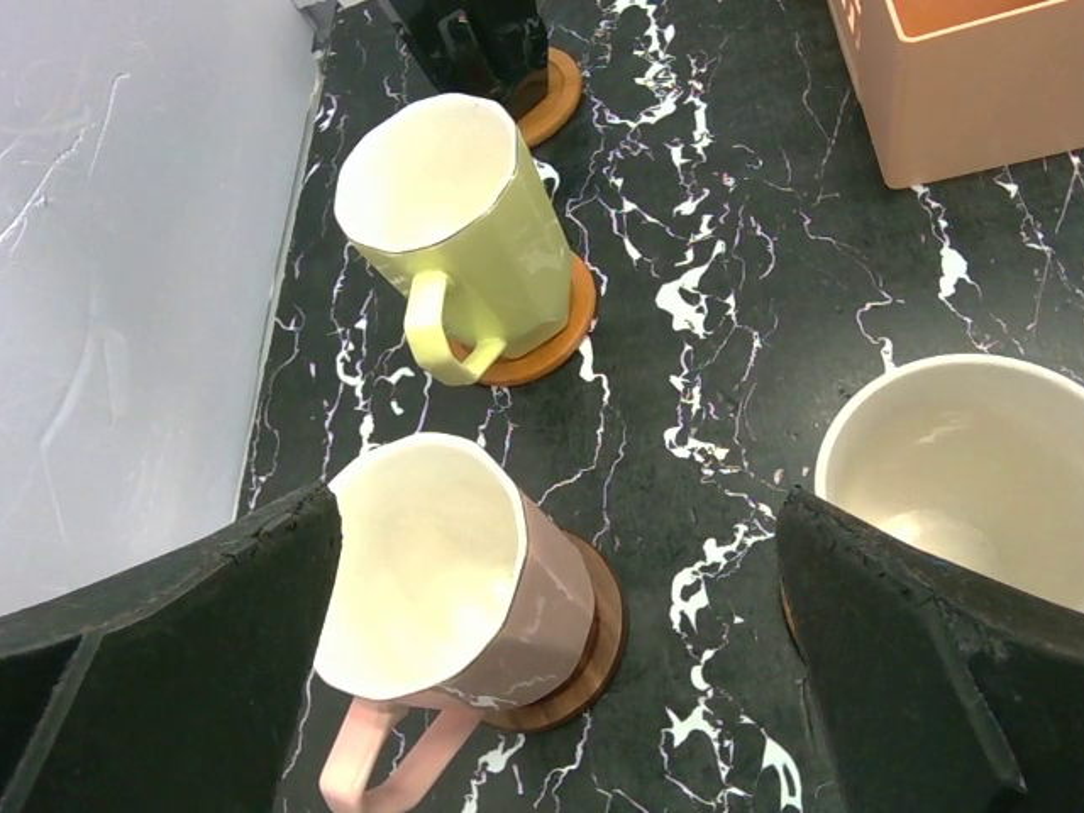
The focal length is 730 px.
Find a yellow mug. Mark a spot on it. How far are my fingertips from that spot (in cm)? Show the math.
Where the fingertips would meet: pixel (555, 501), depth: about 14.9 cm
Yellow mug: pixel (444, 212), depth: about 29.8 cm
Forward = object depth - fingertip depth = 29.8 - 14.9 = 14.9 cm
Right of the fingertips: about -4.8 cm
Down from the fingertips: about -10.0 cm
Distance = sqrt(forward^2 + right^2 + down^2) = sqrt(14.9^2 + (-4.8)^2 + (-10.0)^2) = 18.6 cm
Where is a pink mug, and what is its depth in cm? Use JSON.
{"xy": [463, 597], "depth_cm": 28.6}
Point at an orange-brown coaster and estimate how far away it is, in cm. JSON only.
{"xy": [568, 702], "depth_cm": 30.0}
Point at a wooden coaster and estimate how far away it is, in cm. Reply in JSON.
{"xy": [542, 119], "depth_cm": 45.6}
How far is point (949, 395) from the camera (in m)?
0.219
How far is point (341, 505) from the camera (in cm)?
23.6
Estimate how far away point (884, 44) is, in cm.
31.4
